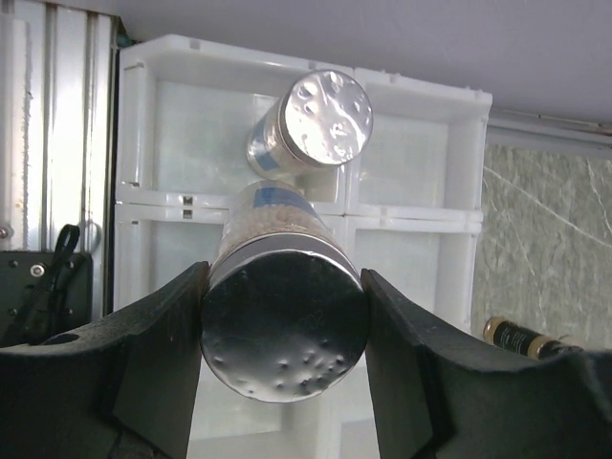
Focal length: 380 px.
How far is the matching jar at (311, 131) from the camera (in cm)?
22.6
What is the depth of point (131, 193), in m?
0.289
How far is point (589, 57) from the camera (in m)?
0.324
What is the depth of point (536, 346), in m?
0.395
